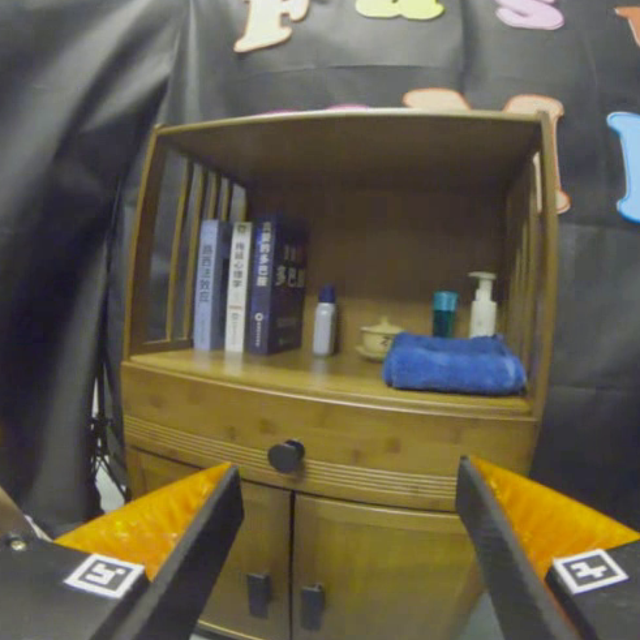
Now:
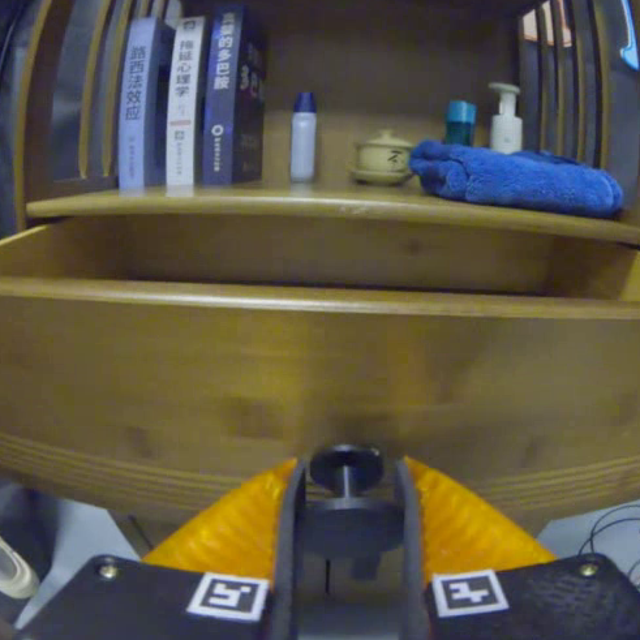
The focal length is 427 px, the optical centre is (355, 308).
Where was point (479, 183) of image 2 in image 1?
[398, 375]
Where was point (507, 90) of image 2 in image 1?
[484, 277]
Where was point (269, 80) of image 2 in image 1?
[309, 268]
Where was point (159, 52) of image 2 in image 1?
[222, 249]
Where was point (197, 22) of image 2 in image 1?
[246, 227]
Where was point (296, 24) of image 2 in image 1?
[330, 219]
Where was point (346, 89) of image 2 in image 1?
[368, 275]
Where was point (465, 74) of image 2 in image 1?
[461, 259]
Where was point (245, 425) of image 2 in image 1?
hidden
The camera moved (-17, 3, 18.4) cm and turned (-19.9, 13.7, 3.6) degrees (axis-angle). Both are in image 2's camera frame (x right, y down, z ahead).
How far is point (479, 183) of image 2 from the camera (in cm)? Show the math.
Same point in image 1: (398, 375)
Lens distortion: too large to triangulate
Depth by eye ≈ 32.2 cm
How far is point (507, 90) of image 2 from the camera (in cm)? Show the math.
Same point in image 1: (484, 277)
Lens distortion: too large to triangulate
Depth by eye ≈ 48.7 cm
